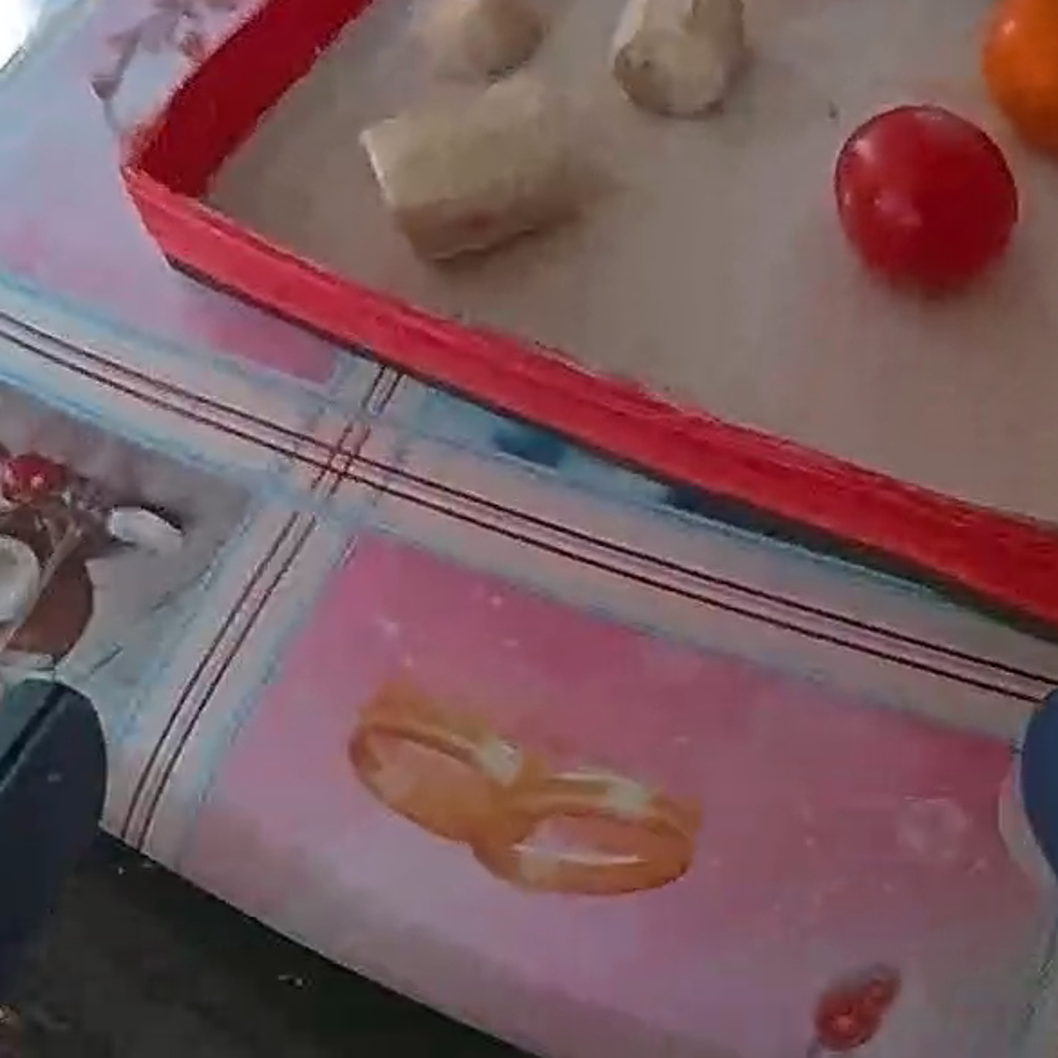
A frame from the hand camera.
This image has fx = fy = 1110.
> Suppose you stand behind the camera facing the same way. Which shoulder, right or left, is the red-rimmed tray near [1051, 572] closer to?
right
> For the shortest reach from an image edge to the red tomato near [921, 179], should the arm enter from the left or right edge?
right
